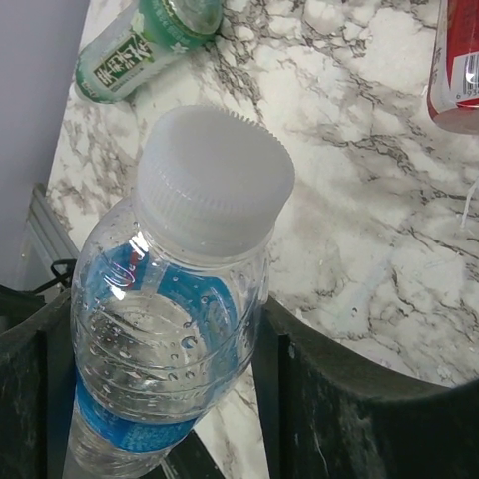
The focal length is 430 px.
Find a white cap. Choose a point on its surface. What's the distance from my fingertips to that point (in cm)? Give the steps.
Where the fingertips would meet: at (164, 296), depth ≈ 14.9 cm
White cap: at (215, 169), depth ≈ 9.0 cm
Forward = object depth - fingertip depth = 9.0 - 14.9 = -5.9 cm
Right of the fingertips ≈ 1.3 cm
Down from the fingertips ≈ -3.4 cm
Total distance = √(forward² + right² + down²) = √((-5.9)² + 1.3² + (-3.4)²) = 6.9 cm
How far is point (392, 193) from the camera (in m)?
0.263
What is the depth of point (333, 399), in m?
0.064
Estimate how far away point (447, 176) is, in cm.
23.9
